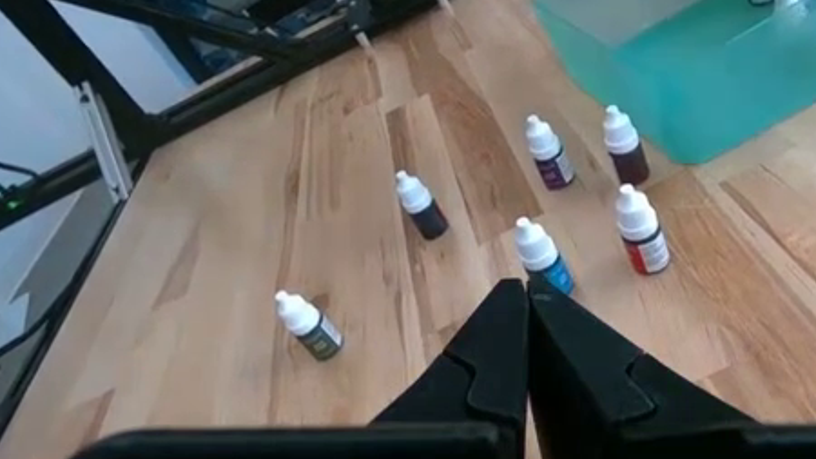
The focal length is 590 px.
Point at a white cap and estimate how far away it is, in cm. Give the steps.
Location: (539, 254)
Edge pixels: (520, 217), (546, 268)
Size in pixels = sqrt((546 - 520)**2 + (268 - 217)**2) = 57 px
Real size ~ 2.7 cm
Depth = focal length * real size / size in pixels = 590 * 2.7 / 57 = 27.9 cm
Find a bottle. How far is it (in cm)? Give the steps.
Location: (301, 316)
Edge pixels: (276, 292), (336, 353)
Size in pixels = sqrt((336 - 276)**2 + (353 - 292)**2) = 86 px
Real size ~ 4.9 cm
Depth = focal length * real size / size in pixels = 590 * 4.9 / 86 = 33.6 cm
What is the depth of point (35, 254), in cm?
262.6
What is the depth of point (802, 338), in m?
0.230
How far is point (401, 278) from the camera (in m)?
0.357
